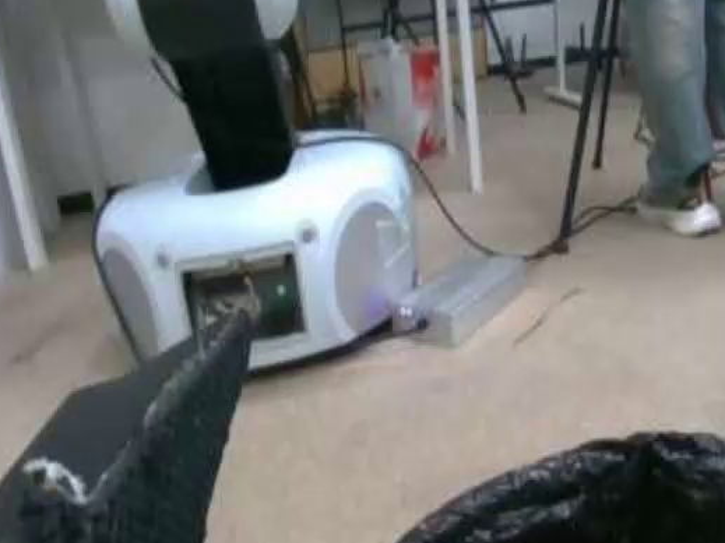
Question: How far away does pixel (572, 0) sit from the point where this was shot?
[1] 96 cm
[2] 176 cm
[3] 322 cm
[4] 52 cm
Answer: 3

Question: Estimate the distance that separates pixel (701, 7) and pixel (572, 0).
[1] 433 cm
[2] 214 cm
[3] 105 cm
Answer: 2

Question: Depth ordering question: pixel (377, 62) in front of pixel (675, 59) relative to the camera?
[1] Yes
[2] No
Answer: 2

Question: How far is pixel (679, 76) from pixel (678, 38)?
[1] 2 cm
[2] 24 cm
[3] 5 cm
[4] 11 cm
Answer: 3

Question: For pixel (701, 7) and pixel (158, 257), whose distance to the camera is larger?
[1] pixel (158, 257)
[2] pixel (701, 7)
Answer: 2

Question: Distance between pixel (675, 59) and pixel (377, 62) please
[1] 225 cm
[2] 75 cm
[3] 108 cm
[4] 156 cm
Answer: 3

